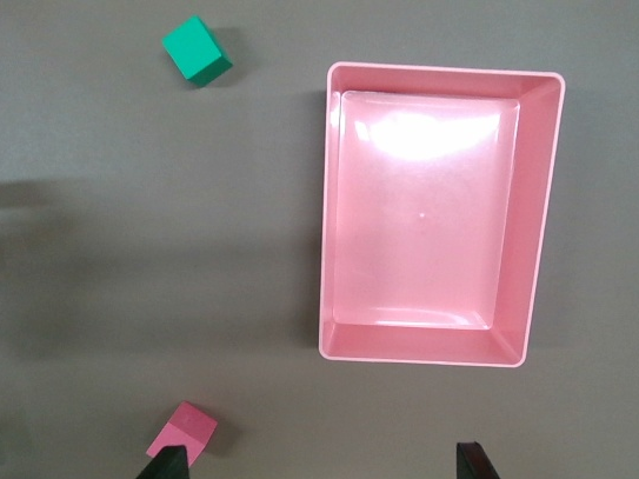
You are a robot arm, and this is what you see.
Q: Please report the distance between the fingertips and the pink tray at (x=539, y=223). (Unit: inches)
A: 16.6 inches
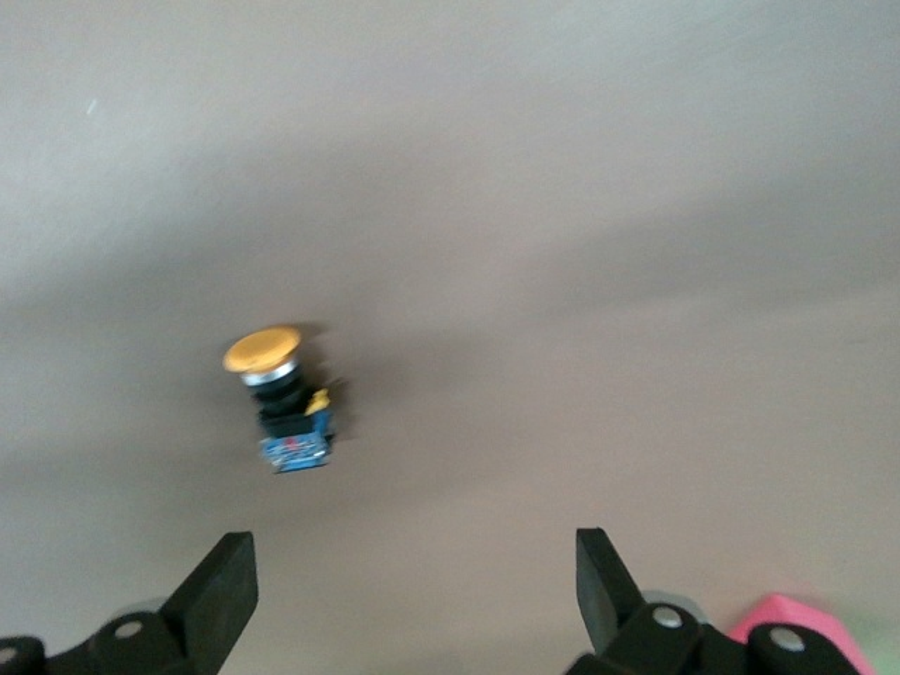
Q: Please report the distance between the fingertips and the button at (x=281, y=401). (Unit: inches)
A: 6.3 inches
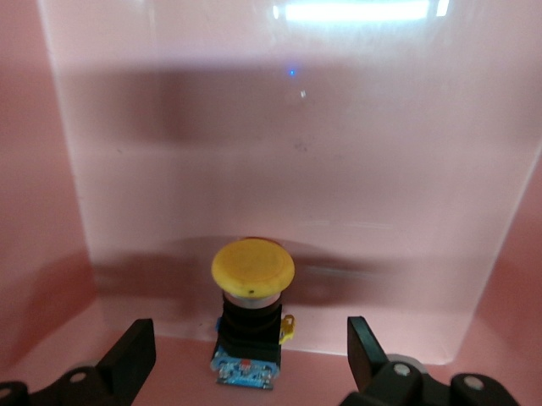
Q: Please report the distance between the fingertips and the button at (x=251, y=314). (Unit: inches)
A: 0.3 inches
